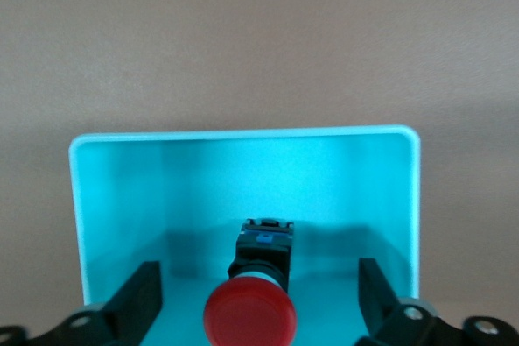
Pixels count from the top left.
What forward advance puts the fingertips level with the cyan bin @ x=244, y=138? around 0.05 m
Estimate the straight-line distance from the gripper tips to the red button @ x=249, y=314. around 0.03 m
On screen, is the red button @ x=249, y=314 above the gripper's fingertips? no
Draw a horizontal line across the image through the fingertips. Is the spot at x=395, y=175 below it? no
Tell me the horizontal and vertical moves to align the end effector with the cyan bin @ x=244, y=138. left 0.01 m, then up 0.06 m
